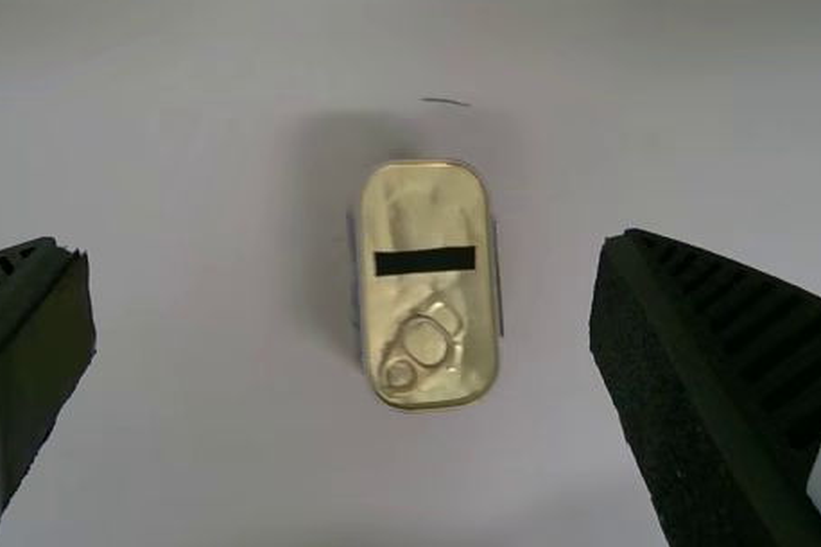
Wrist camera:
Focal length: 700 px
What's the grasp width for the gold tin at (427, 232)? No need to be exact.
6 cm
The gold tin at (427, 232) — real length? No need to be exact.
10 cm
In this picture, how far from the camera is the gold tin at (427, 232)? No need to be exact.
28 cm
